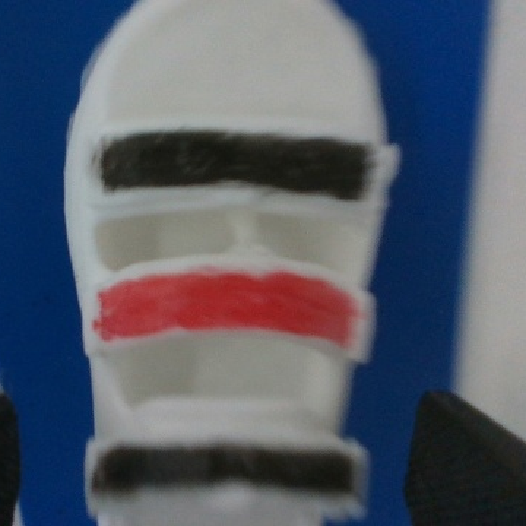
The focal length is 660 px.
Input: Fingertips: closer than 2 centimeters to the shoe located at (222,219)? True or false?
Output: false
